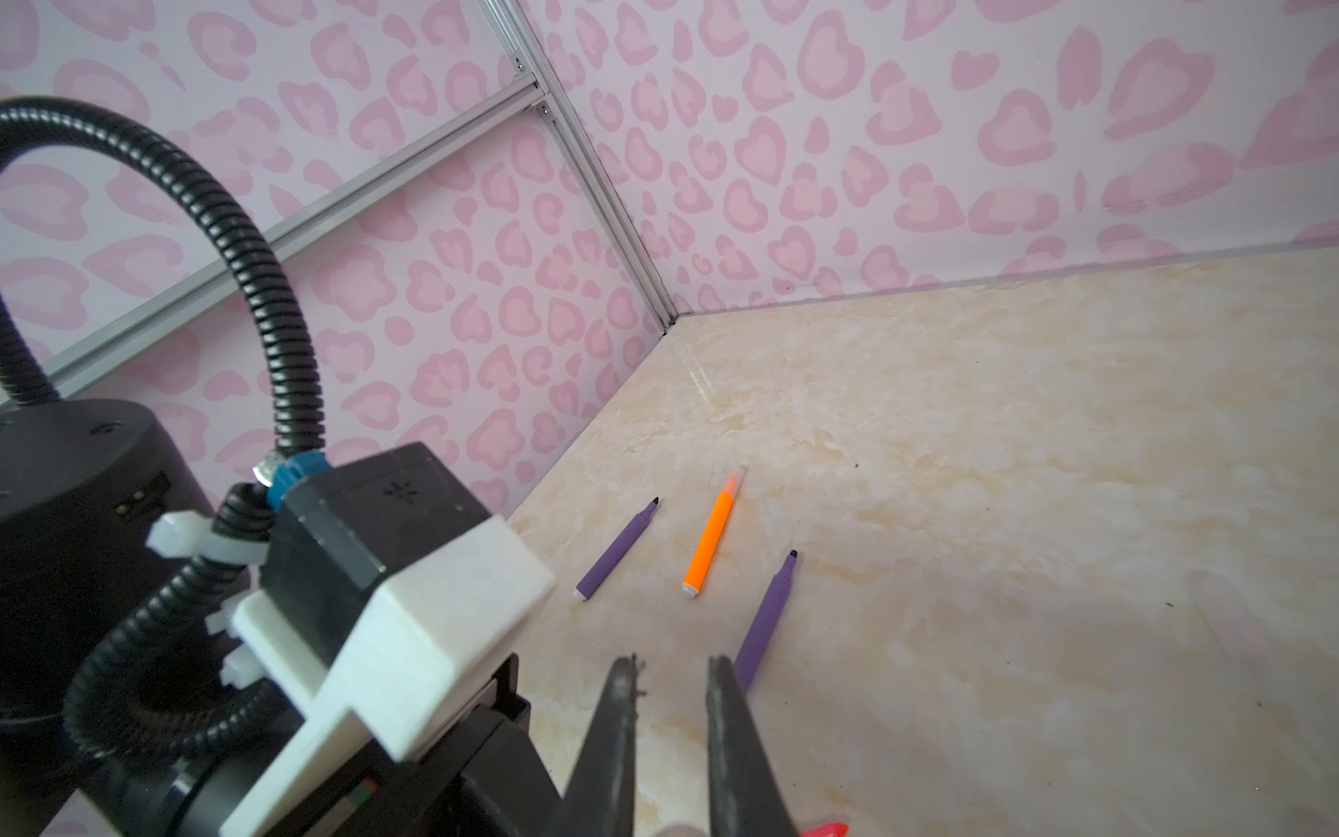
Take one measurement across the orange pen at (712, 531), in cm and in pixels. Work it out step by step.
Actual size: about 13.1 cm
Opposite edges: (688, 593), (738, 468)
Size in pixels = sqrt((738 - 688)^2 + (593 - 468)^2) = 135 px
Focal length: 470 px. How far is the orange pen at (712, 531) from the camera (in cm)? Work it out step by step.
Distance = focal length * actual size / size in pixels = 470 * 13.1 / 135 = 45.6 cm
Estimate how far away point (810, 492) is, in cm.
41.9
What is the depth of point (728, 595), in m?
0.39
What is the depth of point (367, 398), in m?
0.60
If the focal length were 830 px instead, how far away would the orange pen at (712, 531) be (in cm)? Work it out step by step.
Distance = focal length * actual size / size in pixels = 830 * 13.1 / 135 = 80.5 cm
